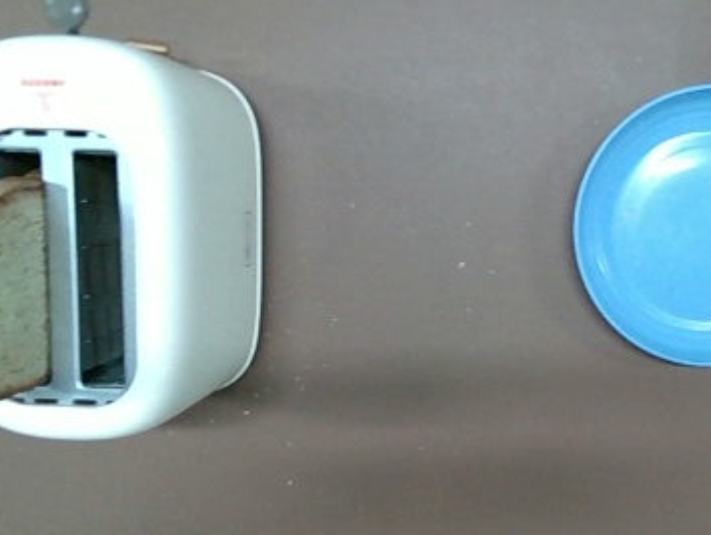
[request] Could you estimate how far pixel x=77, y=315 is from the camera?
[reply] About 454 mm
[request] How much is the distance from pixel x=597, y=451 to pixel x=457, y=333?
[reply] About 141 mm
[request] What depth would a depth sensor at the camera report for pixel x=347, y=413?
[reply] About 597 mm
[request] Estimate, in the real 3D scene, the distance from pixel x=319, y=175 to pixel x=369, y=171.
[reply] About 37 mm
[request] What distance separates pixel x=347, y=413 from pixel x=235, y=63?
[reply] About 272 mm
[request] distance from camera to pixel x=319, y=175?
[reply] About 585 mm
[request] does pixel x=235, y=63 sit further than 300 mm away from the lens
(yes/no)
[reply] Yes
